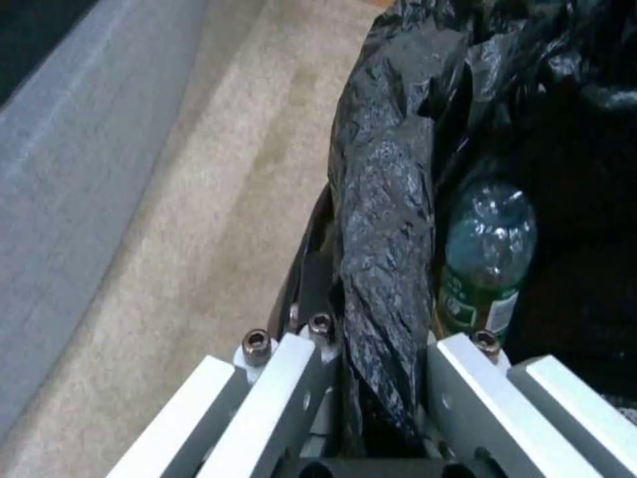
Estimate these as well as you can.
Please tell me the depth of point (183, 113) as seen from the camera.

566 mm

Please tell me the depth of point (408, 115) as seen from the camera.

120 mm

Please tell me the depth of point (142, 317) as seen from the camera.

427 mm

